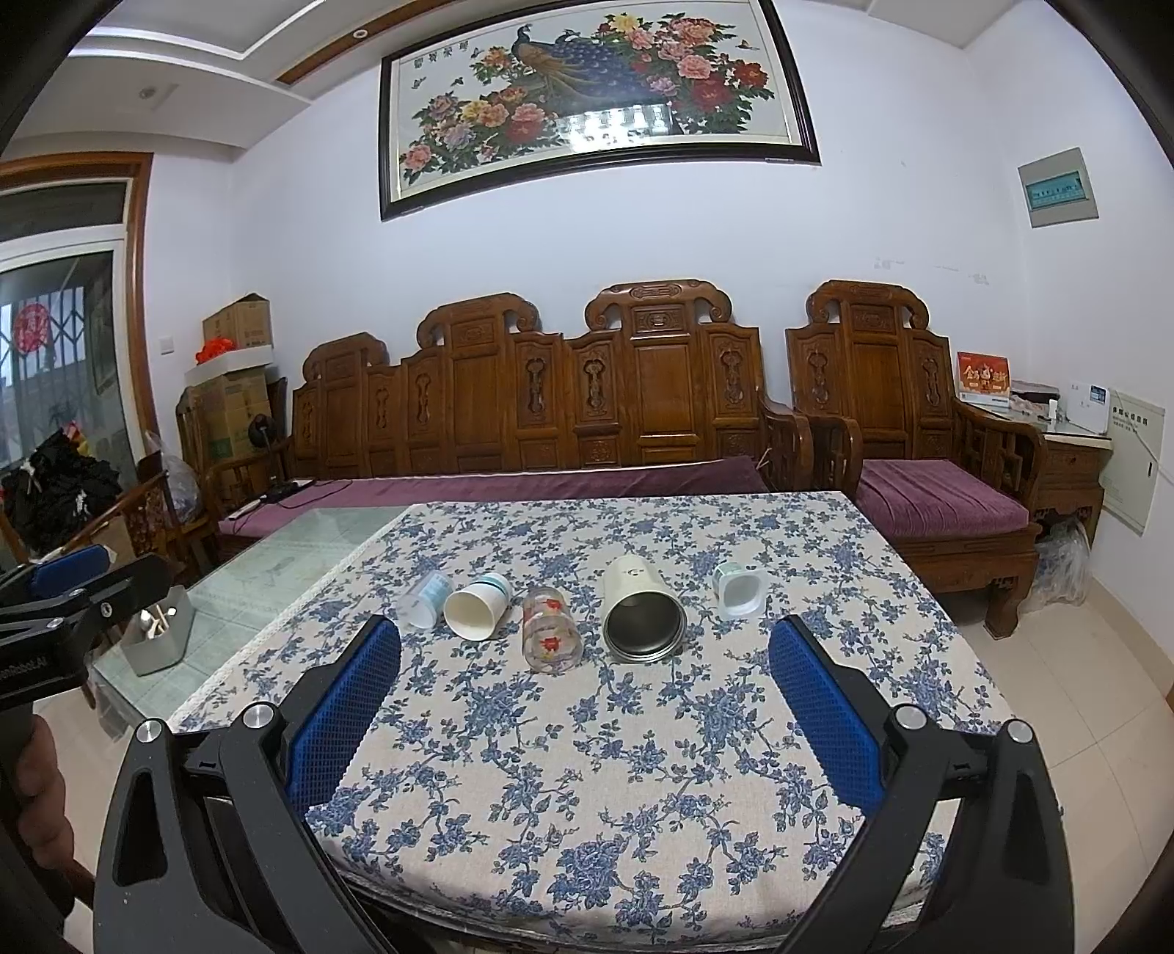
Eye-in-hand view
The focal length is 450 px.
### Someone told to hand over the left one of the small pale cup @ x=739, y=591 and the white paper cup @ x=475, y=607, as seen in this photo, gives the small pale cup @ x=739, y=591. Was that wrong?
Yes

### Using column numbers that increase to the right, is the column of the small pale cup @ x=739, y=591 the bigger number compared with the white paper cup @ x=475, y=607?
Yes

